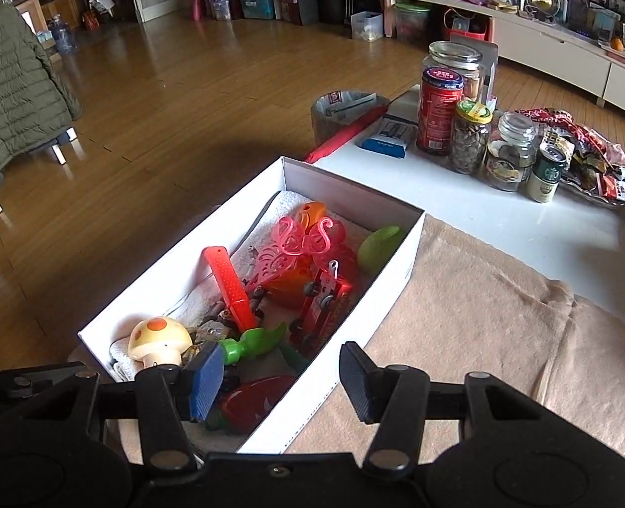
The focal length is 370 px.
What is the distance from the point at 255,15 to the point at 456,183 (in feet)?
9.812

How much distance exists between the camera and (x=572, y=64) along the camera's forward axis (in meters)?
1.511

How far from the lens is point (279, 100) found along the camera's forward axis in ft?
5.051

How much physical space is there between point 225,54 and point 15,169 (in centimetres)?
144.5

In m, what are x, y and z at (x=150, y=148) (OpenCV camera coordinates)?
(-0.639, -0.428, 1.353)

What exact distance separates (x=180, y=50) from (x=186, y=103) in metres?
1.121

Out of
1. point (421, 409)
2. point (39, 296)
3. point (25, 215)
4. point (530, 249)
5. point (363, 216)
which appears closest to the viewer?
point (421, 409)

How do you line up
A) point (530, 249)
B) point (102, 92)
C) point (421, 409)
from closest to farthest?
point (421, 409)
point (530, 249)
point (102, 92)

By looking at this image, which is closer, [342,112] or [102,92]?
[342,112]

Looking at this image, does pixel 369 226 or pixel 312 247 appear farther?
pixel 369 226

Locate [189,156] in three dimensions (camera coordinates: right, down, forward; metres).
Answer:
(-0.444, -0.361, 1.281)

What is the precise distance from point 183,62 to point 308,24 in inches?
41.46

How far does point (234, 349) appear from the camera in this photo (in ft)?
1.092

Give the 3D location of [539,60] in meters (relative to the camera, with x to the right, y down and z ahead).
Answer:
(1.328, -1.109, 1.646)

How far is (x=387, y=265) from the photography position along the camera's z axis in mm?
347

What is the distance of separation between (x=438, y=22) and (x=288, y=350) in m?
2.315

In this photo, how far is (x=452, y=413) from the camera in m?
0.085

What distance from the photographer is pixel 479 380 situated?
8.4 cm

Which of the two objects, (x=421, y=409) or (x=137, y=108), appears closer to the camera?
(x=421, y=409)

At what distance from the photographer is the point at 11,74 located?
0.936 meters

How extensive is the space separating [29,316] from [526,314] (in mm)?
1167

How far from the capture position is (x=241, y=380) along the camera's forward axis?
355mm

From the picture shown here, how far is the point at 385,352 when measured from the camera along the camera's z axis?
0.413 meters
